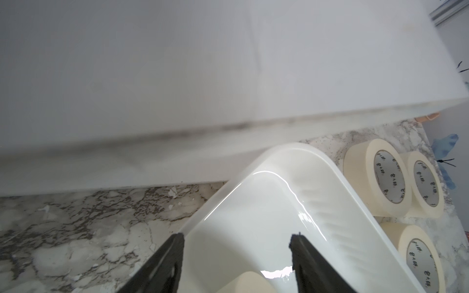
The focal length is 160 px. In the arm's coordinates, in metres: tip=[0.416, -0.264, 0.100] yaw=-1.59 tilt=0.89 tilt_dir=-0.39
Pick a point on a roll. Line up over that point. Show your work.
Roll: pixel (377, 177)
Where the gripper would land: (203, 229)
Offset right in the picture ~ 0.270 m
Offset up in the picture ~ 0.064 m
Picture right, in the arm's axes = (cos(yaw), sin(yaw)) = (cos(-1.59), sin(-1.59)) = (-0.019, -1.000)
Picture up, in the arm's axes = (-sin(yaw), cos(yaw)) = (1.000, -0.019)
Move = offset right * picture right + offset up * picture up = 0.270 * (-0.019, -1.000) + 0.064 * (1.000, -0.019) = (0.059, -0.271) m
Target = tip + move = (0.416, -0.264) + (0.059, -0.271) = (0.475, -0.535) m
Length of the move = sqrt(0.059**2 + (-0.271)**2) = 0.277 m
Lined up to begin with (within 0.02 m)? 0.277 >= 0.02, so no
